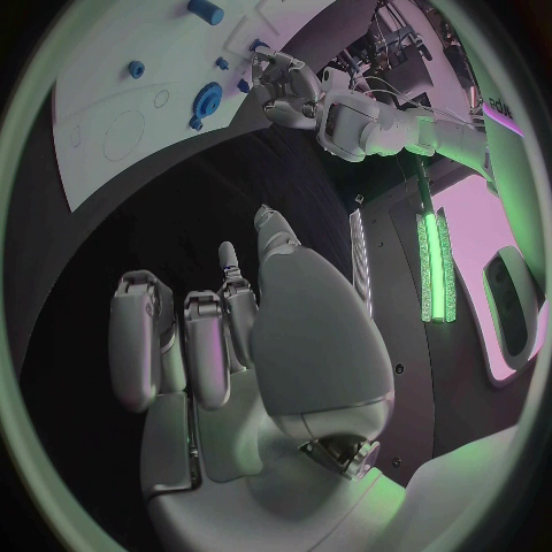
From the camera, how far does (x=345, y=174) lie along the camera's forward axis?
2.513m

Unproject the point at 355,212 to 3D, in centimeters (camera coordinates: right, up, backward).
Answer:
(164.2, 99.7, -267.4)

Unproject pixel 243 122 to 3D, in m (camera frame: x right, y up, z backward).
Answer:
(-0.096, 0.408, -0.414)

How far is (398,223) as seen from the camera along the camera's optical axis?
173.2cm

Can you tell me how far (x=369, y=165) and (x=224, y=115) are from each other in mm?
3172

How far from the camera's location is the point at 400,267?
138.7 centimetres

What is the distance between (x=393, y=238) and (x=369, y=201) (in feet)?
4.023

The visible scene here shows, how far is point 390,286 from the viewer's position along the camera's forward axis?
1.375 meters

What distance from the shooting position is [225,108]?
0.266 meters

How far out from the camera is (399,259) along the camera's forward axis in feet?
4.756

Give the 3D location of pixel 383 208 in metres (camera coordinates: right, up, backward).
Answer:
(1.932, 0.930, -2.179)

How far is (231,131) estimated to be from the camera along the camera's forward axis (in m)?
0.404

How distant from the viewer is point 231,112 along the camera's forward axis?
29.6 centimetres

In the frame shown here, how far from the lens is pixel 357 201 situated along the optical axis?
8.646 feet

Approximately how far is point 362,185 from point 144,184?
328.6 cm

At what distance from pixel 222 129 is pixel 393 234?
2289 millimetres
